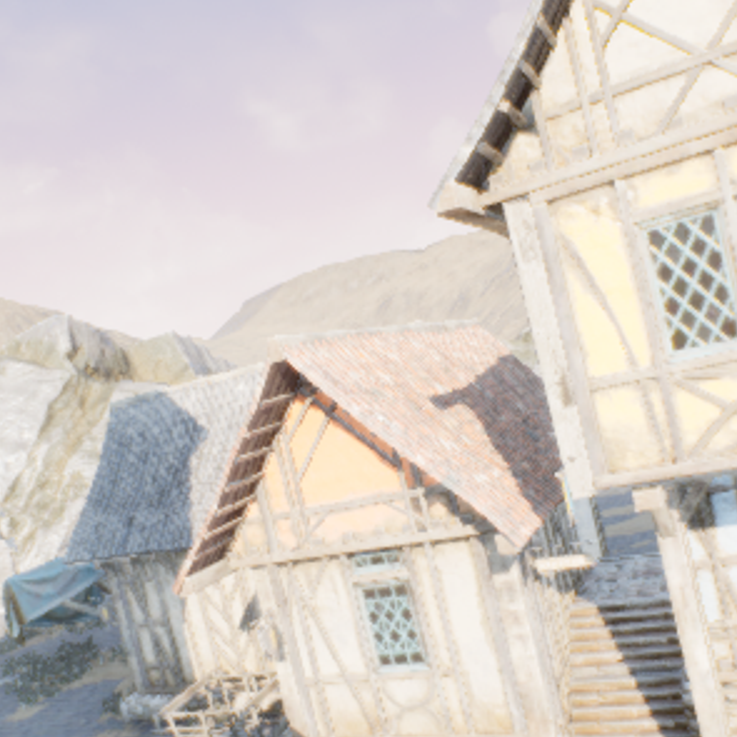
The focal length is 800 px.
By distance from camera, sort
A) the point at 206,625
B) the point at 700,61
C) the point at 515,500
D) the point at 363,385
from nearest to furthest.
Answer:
the point at 700,61, the point at 515,500, the point at 363,385, the point at 206,625

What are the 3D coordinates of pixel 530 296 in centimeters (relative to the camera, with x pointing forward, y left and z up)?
(804, -163, 69)

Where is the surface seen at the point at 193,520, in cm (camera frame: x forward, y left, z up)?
(1508, 332, -296)

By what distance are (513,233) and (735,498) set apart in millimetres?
4294

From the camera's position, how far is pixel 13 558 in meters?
34.1

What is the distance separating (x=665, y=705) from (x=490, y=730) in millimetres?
2352

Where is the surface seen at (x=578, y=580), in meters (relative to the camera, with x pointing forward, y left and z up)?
(13.14, -3.51, -3.60)

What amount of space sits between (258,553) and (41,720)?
9382 millimetres

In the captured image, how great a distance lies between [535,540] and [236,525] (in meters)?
4.34

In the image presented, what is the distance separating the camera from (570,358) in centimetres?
788

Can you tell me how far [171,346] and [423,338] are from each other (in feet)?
109

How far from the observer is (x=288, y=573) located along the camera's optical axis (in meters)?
11.6

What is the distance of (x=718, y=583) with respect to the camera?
9.47 m

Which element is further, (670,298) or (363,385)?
(363,385)

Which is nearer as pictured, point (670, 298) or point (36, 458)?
point (670, 298)

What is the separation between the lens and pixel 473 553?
10.5 metres

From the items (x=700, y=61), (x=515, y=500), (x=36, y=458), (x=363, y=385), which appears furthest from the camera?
(x=36, y=458)

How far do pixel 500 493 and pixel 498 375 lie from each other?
5.91 metres

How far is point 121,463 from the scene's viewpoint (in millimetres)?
17083

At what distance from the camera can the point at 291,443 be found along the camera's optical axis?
11.3 meters

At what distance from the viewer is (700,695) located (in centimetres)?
866

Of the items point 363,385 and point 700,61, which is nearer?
point 700,61

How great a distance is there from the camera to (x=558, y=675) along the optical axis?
1077 centimetres
